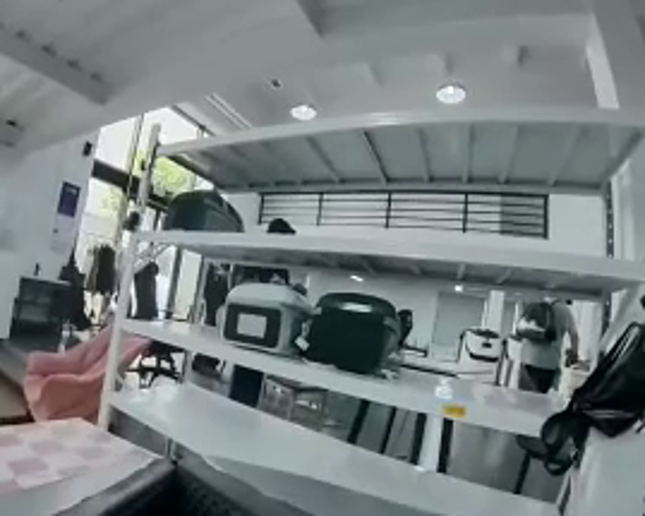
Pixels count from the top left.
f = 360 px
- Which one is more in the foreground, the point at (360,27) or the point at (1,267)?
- Should be the point at (360,27).
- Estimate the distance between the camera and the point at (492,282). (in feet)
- It's 5.1 feet away.
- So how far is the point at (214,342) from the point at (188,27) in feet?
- That's roughly 6.7 feet.
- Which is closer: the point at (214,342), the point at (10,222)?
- The closer one is the point at (214,342).
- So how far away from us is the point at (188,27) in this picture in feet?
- Maybe 6.7 feet.
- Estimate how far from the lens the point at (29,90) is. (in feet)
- Around 8.2 feet.
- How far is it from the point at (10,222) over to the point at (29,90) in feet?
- Best guess: 5.6 feet.
